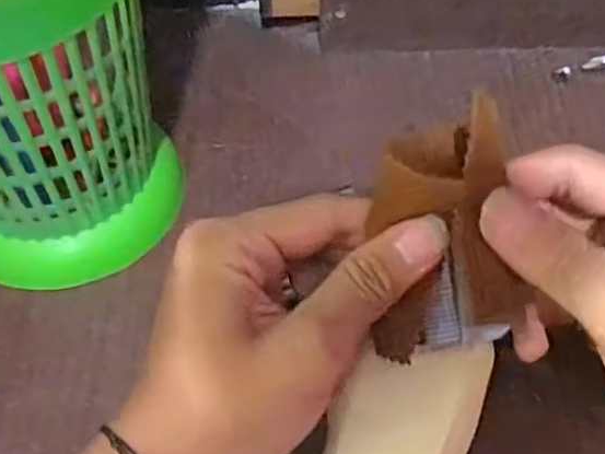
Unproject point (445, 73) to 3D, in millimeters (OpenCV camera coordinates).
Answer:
(77, -82, 382)

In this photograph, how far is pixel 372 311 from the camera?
20.2 centimetres

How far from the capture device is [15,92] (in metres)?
0.223

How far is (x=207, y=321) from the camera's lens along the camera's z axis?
0.630 ft

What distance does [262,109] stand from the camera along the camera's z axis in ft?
1.212

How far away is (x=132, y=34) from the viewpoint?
0.254 metres

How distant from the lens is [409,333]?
0.213 meters

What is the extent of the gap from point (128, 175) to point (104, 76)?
0.056 metres

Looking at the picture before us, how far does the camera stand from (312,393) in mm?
191

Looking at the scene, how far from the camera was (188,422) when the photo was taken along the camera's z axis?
0.177 m

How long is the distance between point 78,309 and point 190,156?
0.334 ft

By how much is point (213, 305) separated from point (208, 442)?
0.040m

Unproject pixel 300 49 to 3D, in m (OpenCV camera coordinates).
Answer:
(-0.003, -0.103, 0.406)

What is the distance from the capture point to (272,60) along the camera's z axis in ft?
1.319

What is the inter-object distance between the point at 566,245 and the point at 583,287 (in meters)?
0.014

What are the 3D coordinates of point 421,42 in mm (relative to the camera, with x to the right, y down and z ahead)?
(66, -104, 396)
